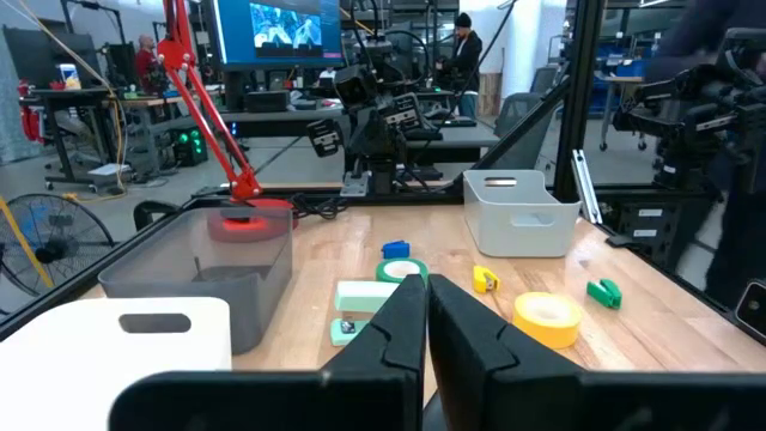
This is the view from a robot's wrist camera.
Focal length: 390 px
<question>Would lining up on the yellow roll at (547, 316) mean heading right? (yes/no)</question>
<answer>yes</answer>
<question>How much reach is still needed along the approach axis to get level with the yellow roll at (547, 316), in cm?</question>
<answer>22.2 centimetres from the fingertips.</answer>
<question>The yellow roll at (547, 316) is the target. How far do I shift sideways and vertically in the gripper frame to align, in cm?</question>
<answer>The gripper should go 14.5 centimetres to the right and 16.0 centimetres down.</answer>
